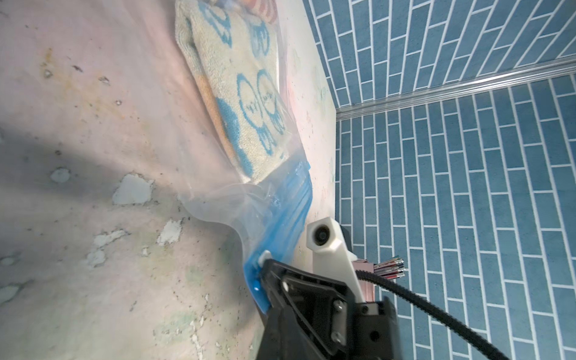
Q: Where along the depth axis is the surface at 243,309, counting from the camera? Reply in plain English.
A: The camera is 8.1 inches from the surface at 243,309.
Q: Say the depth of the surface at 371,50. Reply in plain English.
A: It's 23.4 inches away.
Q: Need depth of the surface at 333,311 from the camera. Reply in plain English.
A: 5.9 inches, roughly.
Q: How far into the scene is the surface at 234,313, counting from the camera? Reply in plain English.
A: Its depth is about 7.6 inches.
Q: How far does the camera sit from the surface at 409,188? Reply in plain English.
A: Close to 26.6 inches.
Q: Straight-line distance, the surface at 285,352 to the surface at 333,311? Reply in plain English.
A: 3.9 inches or so.
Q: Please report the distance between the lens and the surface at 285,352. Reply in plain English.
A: Roughly 2.5 inches.
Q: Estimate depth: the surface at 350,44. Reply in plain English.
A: 22.8 inches or so.
